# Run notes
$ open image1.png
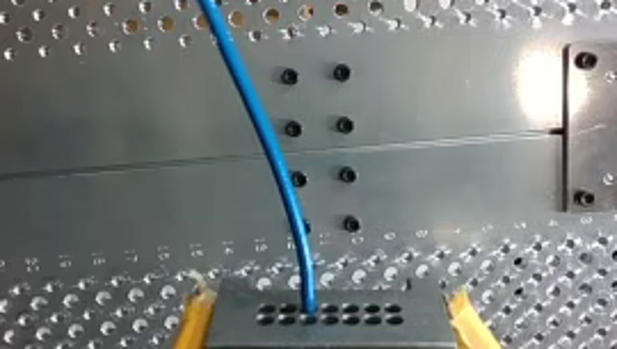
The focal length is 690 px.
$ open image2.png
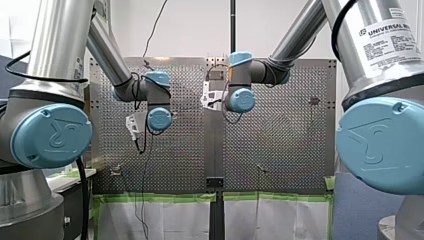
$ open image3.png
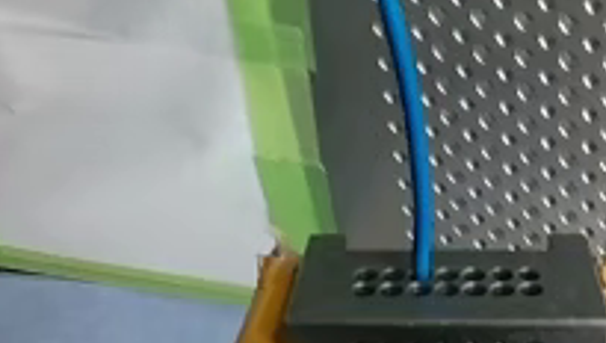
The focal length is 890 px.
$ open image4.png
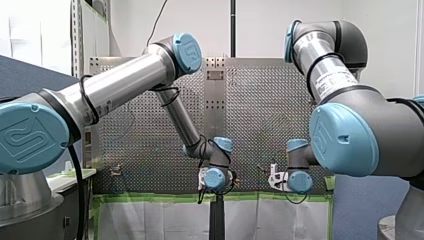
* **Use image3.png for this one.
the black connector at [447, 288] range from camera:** 118 mm
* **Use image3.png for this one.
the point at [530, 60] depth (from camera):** 402 mm
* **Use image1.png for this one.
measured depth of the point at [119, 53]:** 401 mm
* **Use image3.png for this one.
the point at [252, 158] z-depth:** 518 mm
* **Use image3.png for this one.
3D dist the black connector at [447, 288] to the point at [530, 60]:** 304 mm
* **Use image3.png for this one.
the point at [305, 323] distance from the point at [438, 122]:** 342 mm
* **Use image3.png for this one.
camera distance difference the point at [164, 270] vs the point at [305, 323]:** 529 mm
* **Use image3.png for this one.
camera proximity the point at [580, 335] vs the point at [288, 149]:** The point at [580, 335]
